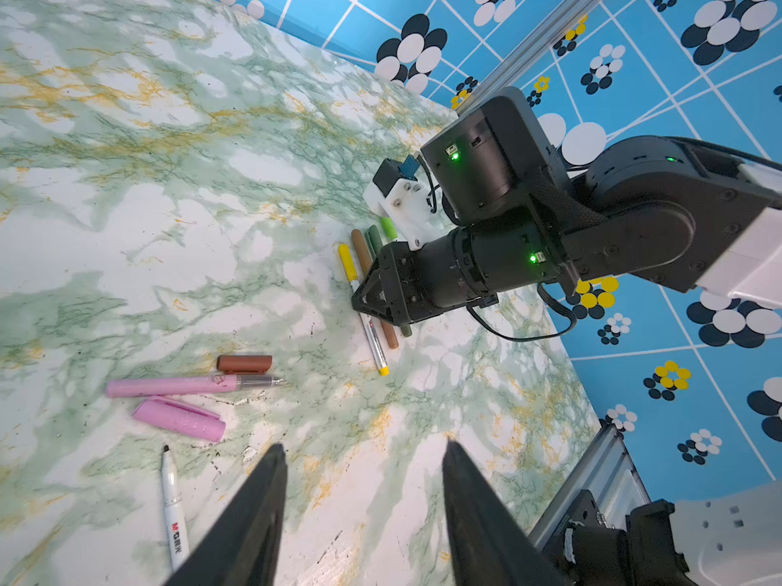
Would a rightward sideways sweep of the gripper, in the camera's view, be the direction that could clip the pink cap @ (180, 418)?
No
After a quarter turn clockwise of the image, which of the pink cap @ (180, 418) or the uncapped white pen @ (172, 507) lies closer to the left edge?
The uncapped white pen
